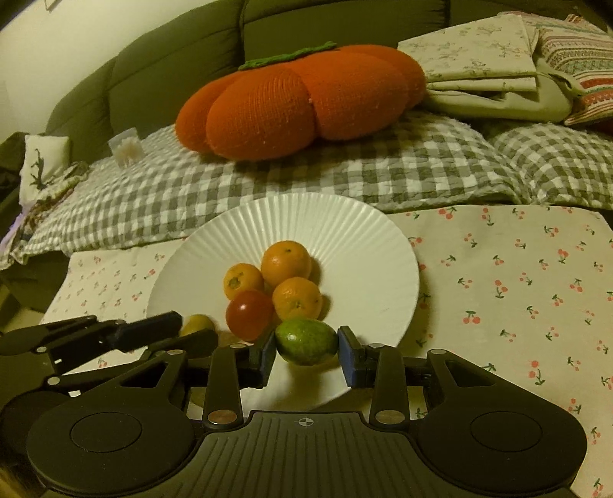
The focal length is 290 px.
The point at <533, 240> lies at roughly 0.208m from the camera.
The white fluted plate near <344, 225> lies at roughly 0.246m from the camera.
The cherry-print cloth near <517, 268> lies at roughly 0.200m from the camera.
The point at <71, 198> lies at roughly 0.599m from the camera.
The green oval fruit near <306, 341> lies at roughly 0.127m from the camera.
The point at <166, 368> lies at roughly 0.076m from the camera.
